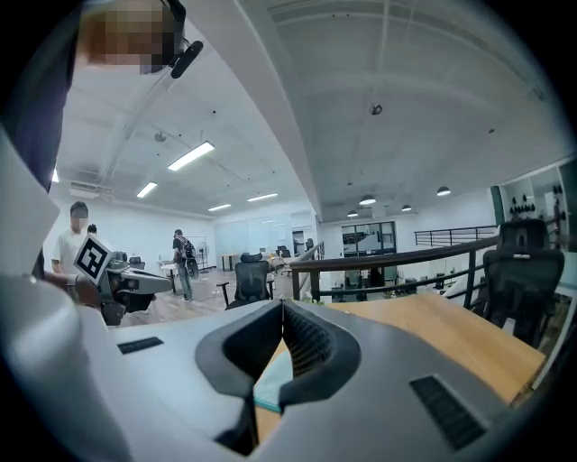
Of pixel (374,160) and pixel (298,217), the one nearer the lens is pixel (374,160).
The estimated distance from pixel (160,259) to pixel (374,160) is 24.3ft.
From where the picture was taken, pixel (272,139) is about 9.4ft away.
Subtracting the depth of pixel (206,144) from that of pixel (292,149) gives -1.5ft.
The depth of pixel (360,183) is 14.4ft.
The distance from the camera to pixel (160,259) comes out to 12.0ft.
